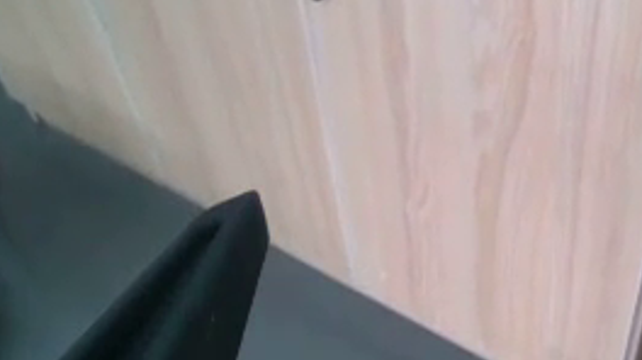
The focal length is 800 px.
quick q: the point at <538, 69> farther from cam than the point at <541, 222>?
no
Depth to the point at <611, 358>, please. No need to be exact.
81 cm
the depth at the point at <507, 79>? No need to be exact.
68 cm
Is the point at <589, 339> or is the point at <604, 62> the farther one from the camera?
the point at <589, 339>
Report the depth value at the point at <509, 271>. No need to be exact.
83 cm
